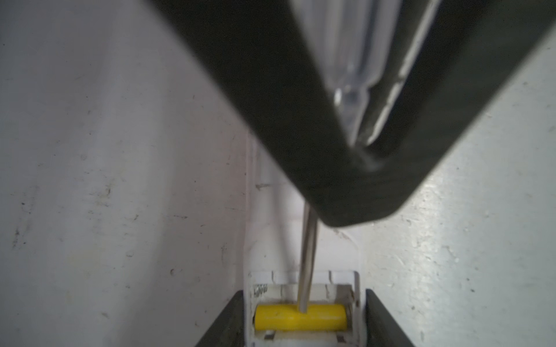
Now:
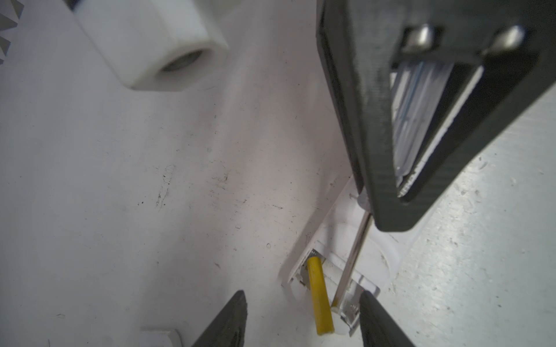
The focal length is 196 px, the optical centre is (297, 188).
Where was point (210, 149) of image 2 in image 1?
[85, 156]
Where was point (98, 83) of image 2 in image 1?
out of view
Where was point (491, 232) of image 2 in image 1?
[445, 197]
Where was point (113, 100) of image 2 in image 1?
out of view
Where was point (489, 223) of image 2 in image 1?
[441, 186]
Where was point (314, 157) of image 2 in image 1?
[220, 142]
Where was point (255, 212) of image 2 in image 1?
[151, 229]
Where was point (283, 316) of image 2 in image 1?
out of view
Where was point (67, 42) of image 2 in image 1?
out of view
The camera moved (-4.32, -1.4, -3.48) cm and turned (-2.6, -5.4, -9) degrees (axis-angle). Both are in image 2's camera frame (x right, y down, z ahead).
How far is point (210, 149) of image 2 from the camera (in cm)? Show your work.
In image 1: (85, 156)
Lens distortion: small
Corrected for the turn = (85, 156) rotated by (2.6, 5.4, 9) degrees = (127, 121)
Shift in x = 127 − 210 = -83 px
Pixels from centre = 127 − 297 = -170 px
Depth = (focal length × move right − pixels from centre × move ahead) / shift = (196 × (-4.32) − (-170) × (-3.48)) / (-83) = (-846.72 − 591.6) / (-83) = -1438.32 / (-83) = 17.3 cm
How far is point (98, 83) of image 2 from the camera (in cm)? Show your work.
In image 1: out of view, so can't triangulate
Estimated depth ≈ 20.7 cm
